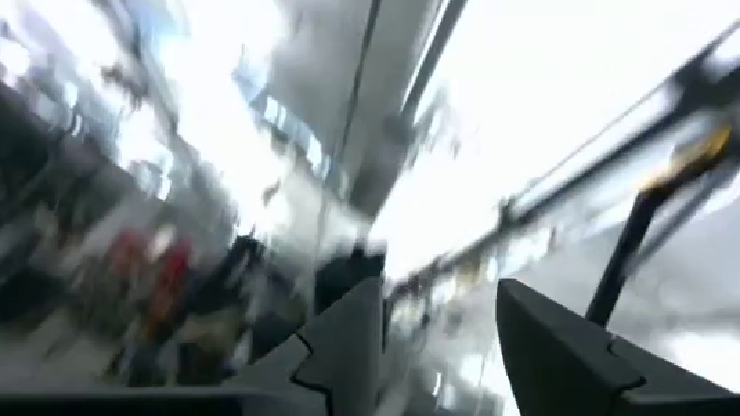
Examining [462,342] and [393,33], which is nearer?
[393,33]

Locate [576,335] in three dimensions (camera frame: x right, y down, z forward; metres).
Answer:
(0.035, 0.021, 0.072)

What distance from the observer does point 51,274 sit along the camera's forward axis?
340.2cm

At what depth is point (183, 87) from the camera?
11.259 ft

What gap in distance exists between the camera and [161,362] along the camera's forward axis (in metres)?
3.449

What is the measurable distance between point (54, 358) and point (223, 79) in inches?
88.03

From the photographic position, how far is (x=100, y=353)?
10.867 feet

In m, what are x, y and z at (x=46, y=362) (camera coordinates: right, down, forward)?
(-2.153, 1.036, 3.088)

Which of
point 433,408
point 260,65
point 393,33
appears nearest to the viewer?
point 393,33

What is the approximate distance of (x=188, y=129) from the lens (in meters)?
3.679

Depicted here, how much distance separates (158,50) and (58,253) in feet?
5.538

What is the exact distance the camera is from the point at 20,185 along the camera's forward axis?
348.8cm

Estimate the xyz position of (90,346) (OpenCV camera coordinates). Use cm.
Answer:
(-199.7, 99.4, 330.4)

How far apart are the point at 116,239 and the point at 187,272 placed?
0.595 m

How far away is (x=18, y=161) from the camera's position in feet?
11.541

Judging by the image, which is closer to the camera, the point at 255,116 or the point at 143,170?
the point at 255,116

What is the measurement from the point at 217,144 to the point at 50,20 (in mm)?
1319

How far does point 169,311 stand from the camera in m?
3.655

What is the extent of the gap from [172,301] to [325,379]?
403.4 cm

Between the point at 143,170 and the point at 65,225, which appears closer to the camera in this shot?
the point at 65,225

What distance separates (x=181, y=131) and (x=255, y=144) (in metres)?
0.609

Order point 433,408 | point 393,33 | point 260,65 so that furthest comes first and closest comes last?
point 433,408, point 260,65, point 393,33

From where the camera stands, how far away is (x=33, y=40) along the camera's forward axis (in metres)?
3.285
